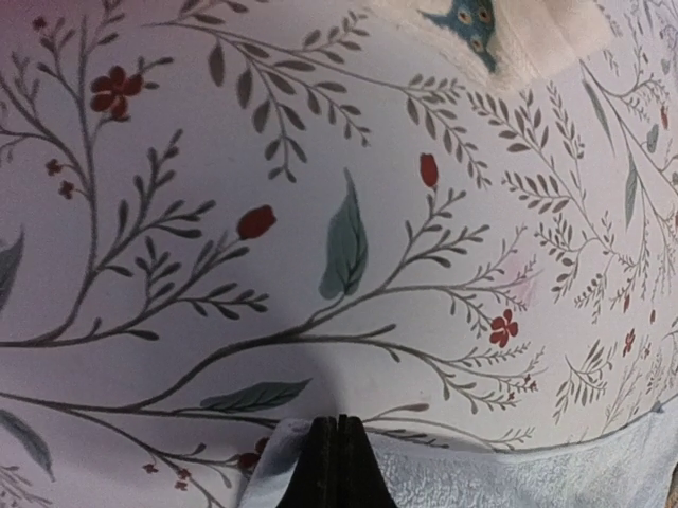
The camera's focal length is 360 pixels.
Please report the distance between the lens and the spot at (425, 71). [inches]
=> 3.7 in
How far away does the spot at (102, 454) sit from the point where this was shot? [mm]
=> 76 mm
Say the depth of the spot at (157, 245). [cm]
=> 7.7 cm
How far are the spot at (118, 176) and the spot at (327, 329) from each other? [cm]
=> 6.5 cm
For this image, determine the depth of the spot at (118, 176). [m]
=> 0.072 m
